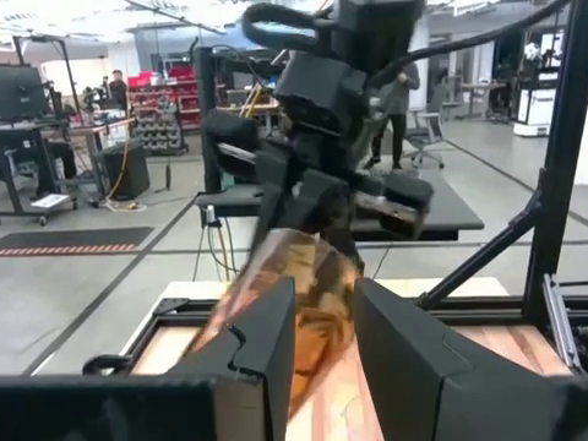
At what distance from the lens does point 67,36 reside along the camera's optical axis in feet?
15.000

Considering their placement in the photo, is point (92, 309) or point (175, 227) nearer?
point (92, 309)

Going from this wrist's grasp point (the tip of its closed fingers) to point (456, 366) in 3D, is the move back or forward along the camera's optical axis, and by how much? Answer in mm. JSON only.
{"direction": "back", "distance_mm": 49}

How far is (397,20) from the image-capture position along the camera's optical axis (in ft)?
0.863

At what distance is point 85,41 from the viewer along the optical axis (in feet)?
15.283

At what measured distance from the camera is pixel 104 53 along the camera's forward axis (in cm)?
476.6

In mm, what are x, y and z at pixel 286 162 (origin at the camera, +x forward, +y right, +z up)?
(289, -6, 42)

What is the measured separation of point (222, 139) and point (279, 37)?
0.089 metres

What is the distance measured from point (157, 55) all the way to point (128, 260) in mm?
3033

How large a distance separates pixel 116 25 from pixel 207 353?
5.662 meters

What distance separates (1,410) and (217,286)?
931 mm

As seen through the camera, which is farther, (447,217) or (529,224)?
(447,217)

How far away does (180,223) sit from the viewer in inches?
149.10

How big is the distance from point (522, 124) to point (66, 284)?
5294mm

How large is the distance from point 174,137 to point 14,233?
7.028 ft

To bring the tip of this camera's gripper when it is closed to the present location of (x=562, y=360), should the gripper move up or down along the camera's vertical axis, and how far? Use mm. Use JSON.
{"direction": "down", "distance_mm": 208}

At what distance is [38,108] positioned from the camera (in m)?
4.368

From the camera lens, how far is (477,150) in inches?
201.11

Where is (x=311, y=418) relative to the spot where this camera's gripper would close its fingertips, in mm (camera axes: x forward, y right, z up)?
(458, 17, -265)

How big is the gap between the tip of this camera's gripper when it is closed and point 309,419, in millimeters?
527

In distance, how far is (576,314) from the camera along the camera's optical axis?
0.714 meters

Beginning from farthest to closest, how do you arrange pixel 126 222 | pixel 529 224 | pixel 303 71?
pixel 126 222
pixel 529 224
pixel 303 71

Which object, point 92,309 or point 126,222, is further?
point 126,222

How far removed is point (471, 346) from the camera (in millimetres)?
67

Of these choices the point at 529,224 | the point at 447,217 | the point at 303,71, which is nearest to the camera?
the point at 303,71

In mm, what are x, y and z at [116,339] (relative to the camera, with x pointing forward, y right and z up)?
(2131, -966, -651)

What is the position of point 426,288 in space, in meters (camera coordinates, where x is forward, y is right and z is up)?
(0.875, 0.292, -0.150)
